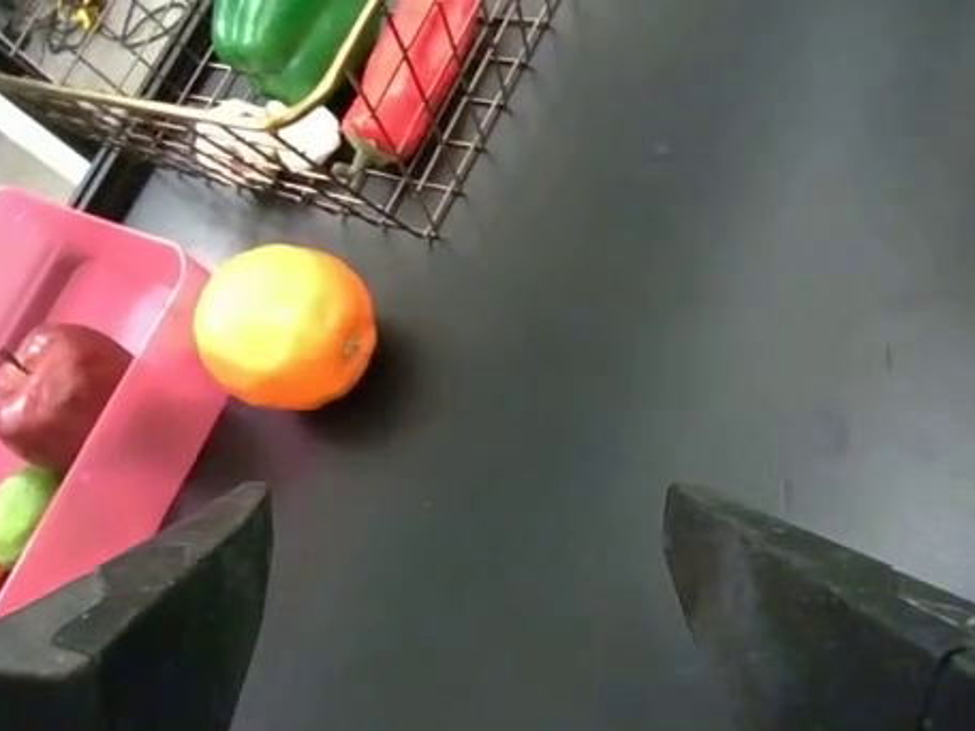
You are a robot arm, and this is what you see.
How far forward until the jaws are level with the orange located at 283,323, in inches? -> 6.6 inches ahead.
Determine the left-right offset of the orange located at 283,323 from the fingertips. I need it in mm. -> 59 millimeters to the left, more or less.
